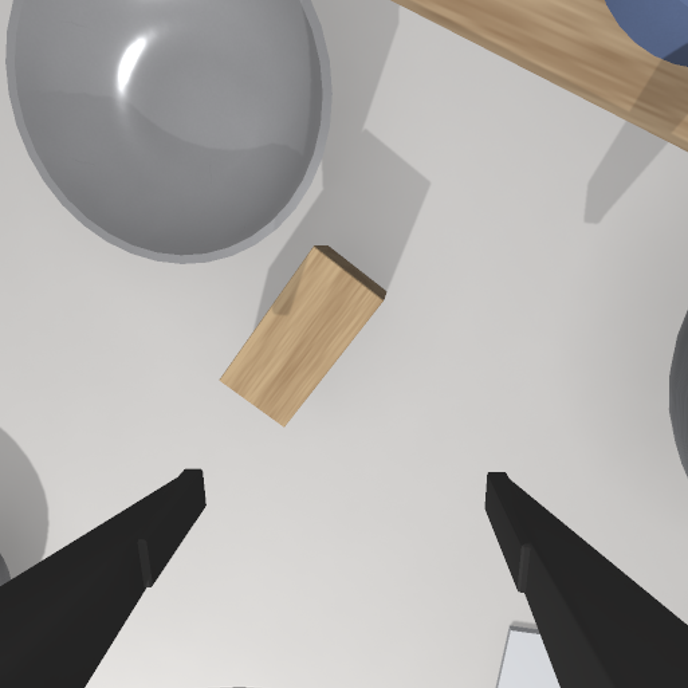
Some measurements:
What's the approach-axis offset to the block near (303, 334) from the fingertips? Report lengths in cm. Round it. The block near (303, 334): 3 cm.
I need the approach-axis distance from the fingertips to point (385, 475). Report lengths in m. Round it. 0.06 m from the fingertips.
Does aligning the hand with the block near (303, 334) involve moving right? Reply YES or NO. NO.
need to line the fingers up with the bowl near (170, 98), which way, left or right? Confirmed: left.
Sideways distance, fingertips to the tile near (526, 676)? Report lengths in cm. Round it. It comes to 8 cm to the right.
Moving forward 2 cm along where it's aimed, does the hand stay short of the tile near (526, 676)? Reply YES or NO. YES.
